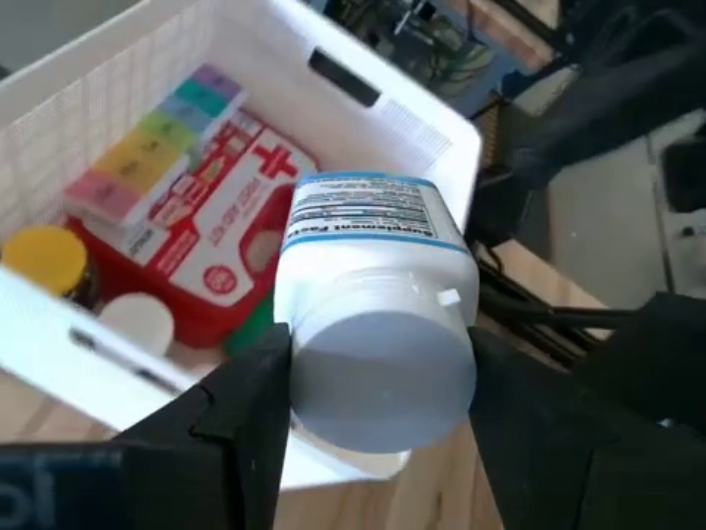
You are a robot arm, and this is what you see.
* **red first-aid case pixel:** column 221, row 206
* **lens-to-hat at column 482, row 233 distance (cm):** hat not visible
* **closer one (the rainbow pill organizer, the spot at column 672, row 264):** rainbow pill organizer
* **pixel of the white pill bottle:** column 361, row 221
